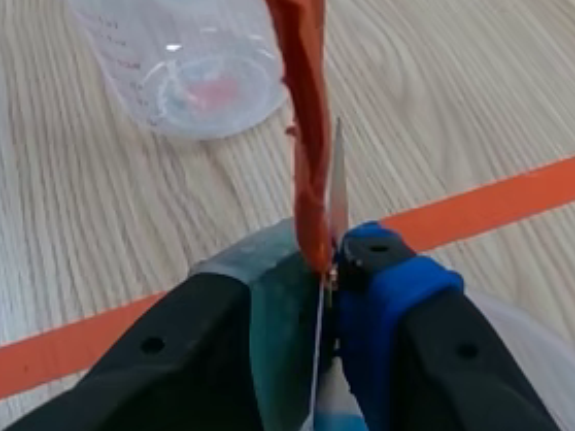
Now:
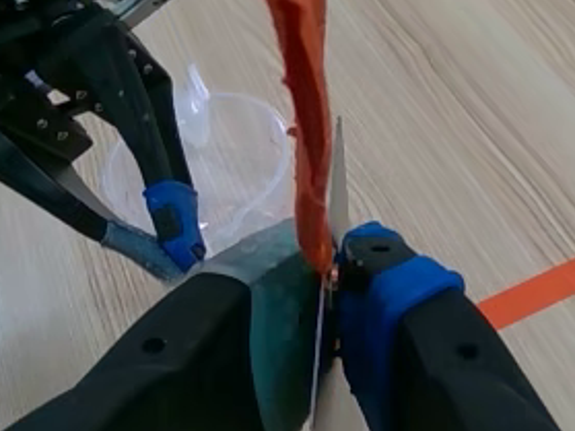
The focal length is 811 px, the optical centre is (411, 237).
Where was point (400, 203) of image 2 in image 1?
[441, 47]
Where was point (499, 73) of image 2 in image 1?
out of view
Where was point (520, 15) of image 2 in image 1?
out of view
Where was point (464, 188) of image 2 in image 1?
[527, 34]
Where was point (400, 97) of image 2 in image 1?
out of view
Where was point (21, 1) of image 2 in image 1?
out of view
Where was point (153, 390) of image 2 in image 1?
on the gripper
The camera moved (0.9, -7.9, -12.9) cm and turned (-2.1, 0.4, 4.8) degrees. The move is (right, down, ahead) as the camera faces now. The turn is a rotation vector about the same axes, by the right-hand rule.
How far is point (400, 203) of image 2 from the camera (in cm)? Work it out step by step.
In image 1: (441, 47)
Lens distortion: small
With the camera's turn undone = (441, 47) rotated by (2.1, -0.4, -4.8) degrees = (418, 14)
Shift in y = 14 - 203 = -189 px
Pixels from centre = 14 - 237 = -223 px
Depth = (focal length * move down - pixels from centre * move ahead) / shift = (811 * (-7.9) - (-223) * (-12.9)) / (-189) = (-6406.9 - 2876.7) / (-189) = -9283.6 / (-189) = 49.1 cm
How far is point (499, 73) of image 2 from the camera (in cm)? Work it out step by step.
In image 1: out of view, so can't triangulate
Estimated depth ~ 54.3 cm
